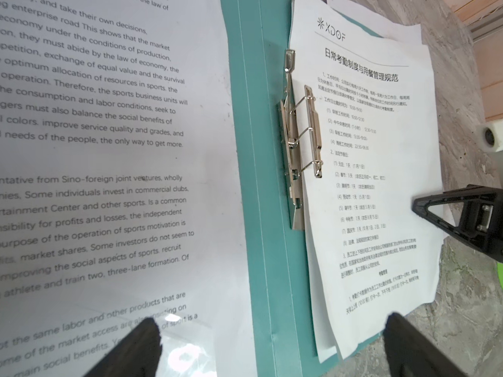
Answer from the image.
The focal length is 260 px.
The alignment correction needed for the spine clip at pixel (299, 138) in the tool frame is 1 inch to the right and 1 inch up.
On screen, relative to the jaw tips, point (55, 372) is lower.
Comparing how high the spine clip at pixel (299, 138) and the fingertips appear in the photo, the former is higher.
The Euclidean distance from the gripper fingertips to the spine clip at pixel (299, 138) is 5 inches.
